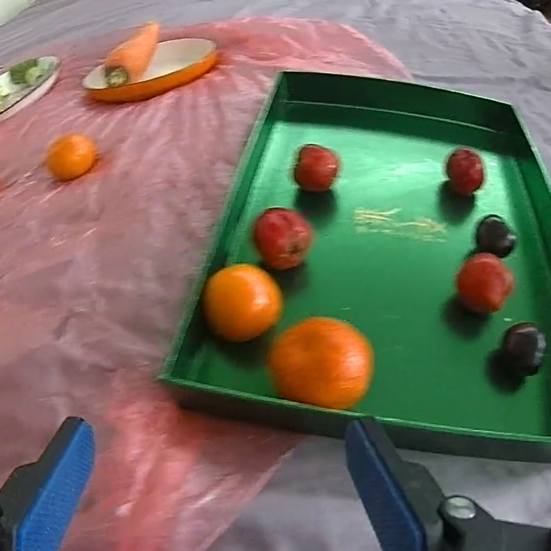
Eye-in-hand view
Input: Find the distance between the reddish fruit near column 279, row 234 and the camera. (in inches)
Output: About 9.0 inches
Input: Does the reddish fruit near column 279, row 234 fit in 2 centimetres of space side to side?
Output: No
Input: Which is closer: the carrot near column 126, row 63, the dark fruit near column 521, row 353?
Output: The dark fruit
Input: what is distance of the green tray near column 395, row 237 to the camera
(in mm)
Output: About 246 millimetres
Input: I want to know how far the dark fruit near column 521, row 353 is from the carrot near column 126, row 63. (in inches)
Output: About 18.4 inches
